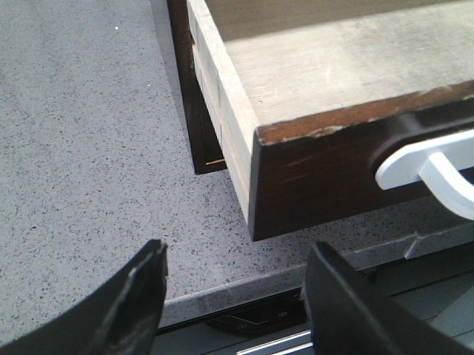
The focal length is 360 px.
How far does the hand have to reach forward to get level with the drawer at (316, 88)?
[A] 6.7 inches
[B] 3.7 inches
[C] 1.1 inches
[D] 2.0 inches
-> [A] 6.7 inches
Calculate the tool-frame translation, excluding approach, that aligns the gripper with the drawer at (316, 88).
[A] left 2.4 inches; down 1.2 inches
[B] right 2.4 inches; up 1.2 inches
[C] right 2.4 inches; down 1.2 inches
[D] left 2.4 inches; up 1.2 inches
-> [B] right 2.4 inches; up 1.2 inches
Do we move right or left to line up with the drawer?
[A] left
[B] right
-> [B] right
